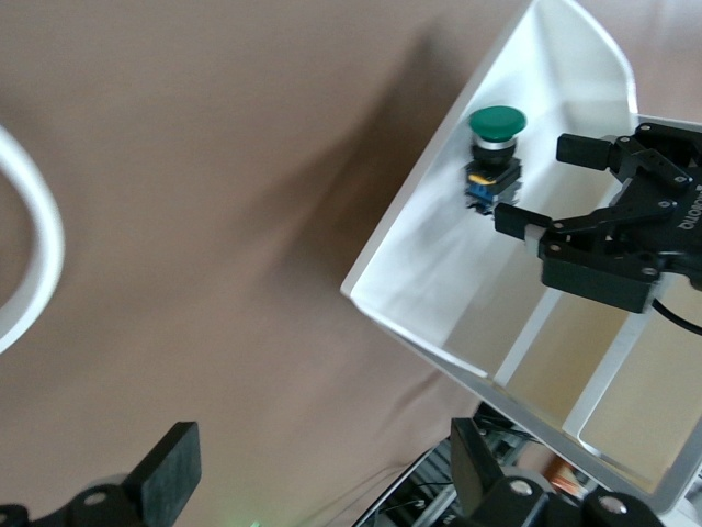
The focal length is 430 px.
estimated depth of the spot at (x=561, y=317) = 36.2 cm
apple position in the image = not visible
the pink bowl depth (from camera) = not in the image
